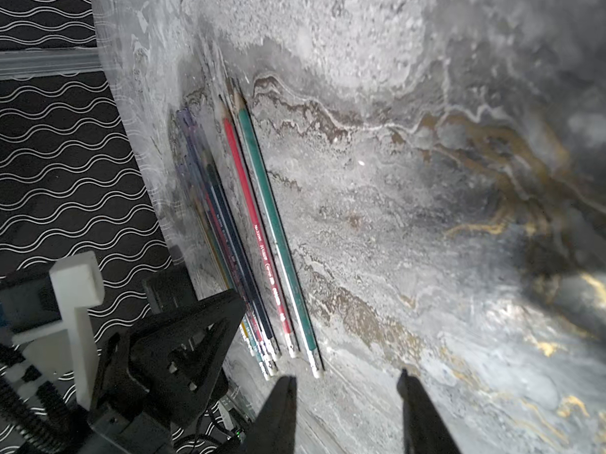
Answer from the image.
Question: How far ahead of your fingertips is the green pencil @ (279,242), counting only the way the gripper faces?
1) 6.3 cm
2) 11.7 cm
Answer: 2) 11.7 cm

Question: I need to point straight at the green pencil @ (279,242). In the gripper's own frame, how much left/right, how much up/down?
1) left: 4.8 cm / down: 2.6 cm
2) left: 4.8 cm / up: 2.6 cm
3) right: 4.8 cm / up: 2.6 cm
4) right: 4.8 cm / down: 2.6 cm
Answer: 1) left: 4.8 cm / down: 2.6 cm

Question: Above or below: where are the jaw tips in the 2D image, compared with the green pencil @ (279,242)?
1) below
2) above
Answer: 1) below

